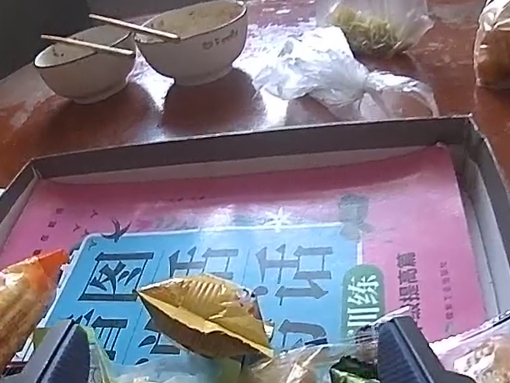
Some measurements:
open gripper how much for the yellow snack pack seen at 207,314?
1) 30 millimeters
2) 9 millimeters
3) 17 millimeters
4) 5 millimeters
1) 30 millimeters
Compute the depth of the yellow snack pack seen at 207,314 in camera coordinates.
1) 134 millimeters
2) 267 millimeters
1) 134 millimeters
